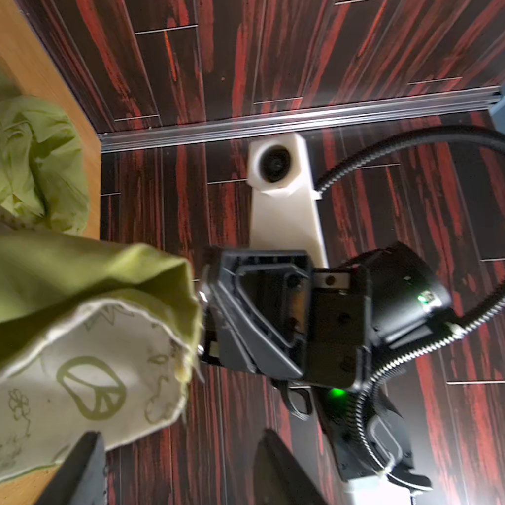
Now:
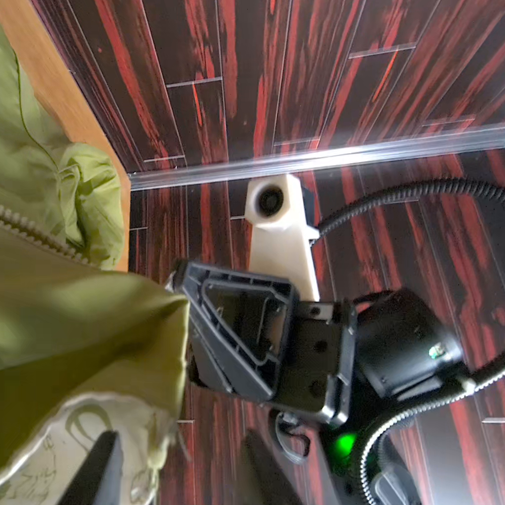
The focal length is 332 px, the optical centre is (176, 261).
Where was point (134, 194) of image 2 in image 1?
[105, 157]
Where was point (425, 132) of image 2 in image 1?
[411, 91]
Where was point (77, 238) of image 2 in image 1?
[35, 206]
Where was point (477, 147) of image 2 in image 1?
[460, 108]
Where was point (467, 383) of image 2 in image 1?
moved
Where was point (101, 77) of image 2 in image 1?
[60, 20]
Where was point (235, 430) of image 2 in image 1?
[210, 398]
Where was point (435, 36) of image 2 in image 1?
out of view
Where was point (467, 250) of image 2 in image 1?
[443, 216]
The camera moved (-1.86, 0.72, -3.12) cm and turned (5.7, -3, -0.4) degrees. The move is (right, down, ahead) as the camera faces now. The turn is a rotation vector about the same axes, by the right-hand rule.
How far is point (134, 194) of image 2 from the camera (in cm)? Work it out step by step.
In image 1: (105, 157)
Lens distortion: small, but non-square pixels can throw off triangulation
Depth by eye ≈ 93.4 cm
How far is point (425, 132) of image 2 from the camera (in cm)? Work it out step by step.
In image 1: (411, 91)
Lens distortion: small, but non-square pixels can throw off triangulation
Depth by eye ≈ 78.9 cm
